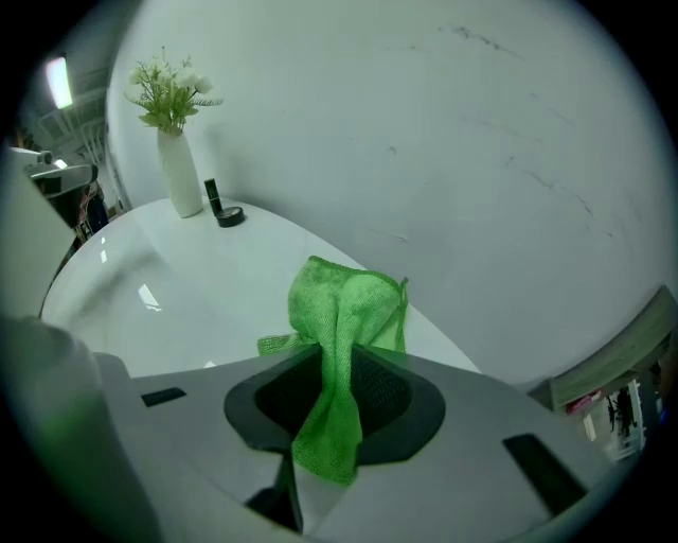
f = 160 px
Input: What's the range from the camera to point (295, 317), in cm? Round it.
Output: About 12 cm
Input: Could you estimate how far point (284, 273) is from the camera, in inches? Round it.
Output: About 7 in
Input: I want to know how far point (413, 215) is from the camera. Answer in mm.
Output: About 220 mm
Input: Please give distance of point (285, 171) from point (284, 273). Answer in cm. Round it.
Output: About 20 cm
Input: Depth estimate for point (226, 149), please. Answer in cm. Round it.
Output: About 26 cm
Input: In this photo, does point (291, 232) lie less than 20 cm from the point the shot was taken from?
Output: No
